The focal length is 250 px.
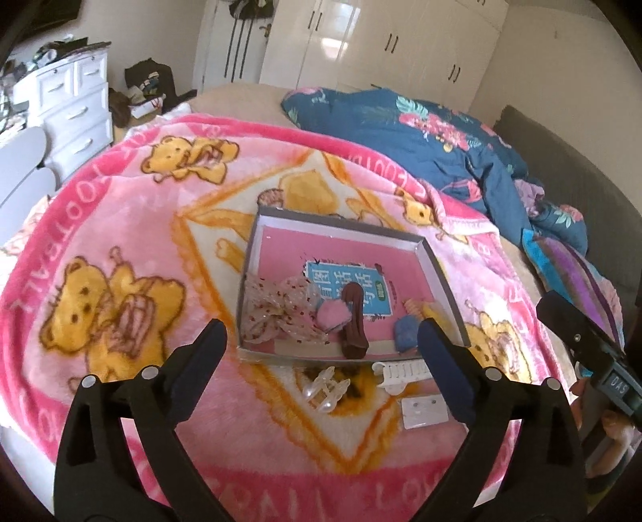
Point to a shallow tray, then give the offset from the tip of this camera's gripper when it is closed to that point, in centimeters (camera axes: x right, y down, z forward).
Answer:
(249, 277), offset (-7.9, -1.1, 13.6)

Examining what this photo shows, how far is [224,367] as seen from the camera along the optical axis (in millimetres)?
227

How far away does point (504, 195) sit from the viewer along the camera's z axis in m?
0.606

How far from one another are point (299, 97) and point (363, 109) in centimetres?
32.3

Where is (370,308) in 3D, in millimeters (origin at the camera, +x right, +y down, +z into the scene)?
(68, 73, 334)

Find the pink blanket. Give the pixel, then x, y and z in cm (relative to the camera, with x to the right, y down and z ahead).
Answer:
[133,249], at (-26.8, -0.9, 27.8)

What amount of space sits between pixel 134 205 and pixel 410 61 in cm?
279.3

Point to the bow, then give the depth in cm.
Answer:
[277,309], 26.3 cm

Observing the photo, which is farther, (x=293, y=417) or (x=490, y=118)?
(x=490, y=118)

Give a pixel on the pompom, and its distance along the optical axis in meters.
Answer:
(333, 315), 0.276 meters

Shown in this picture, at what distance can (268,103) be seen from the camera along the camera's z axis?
97.0 centimetres

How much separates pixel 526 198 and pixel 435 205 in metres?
0.669

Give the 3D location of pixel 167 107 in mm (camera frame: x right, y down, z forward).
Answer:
(-1179, -1136, 1366)

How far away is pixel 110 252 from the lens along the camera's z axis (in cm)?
26.1

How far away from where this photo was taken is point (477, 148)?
0.572 meters

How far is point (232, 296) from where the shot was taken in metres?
0.291

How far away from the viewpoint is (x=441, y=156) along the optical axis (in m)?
0.586

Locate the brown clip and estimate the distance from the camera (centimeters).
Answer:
[354, 321], 30.5 centimeters

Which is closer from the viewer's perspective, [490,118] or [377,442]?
[377,442]

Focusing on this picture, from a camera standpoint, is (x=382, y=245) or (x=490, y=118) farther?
(x=490, y=118)

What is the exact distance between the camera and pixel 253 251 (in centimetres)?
33.6

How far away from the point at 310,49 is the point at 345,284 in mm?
2565
